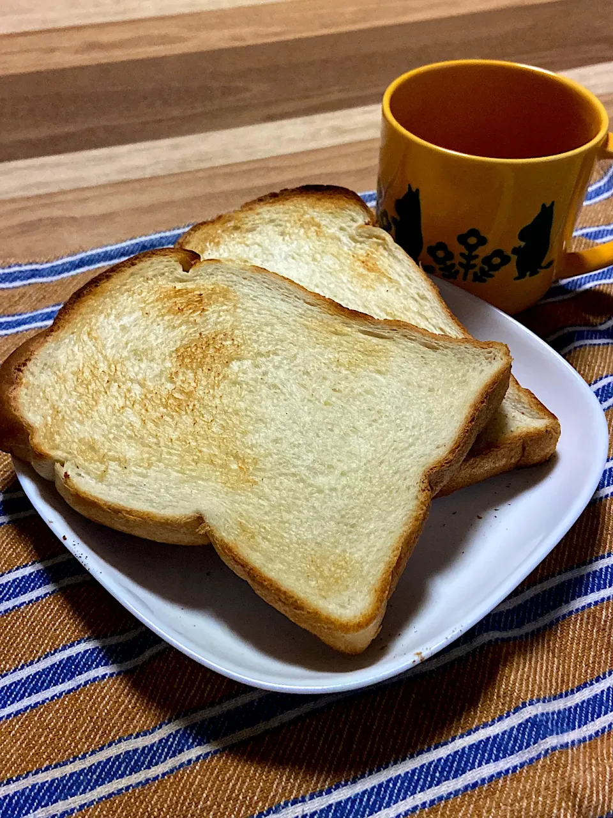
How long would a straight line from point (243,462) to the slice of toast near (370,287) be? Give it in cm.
Estimated: 7.6 cm.
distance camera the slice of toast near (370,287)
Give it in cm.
It's 32.8 cm away.
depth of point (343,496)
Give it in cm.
Around 27.9 cm.
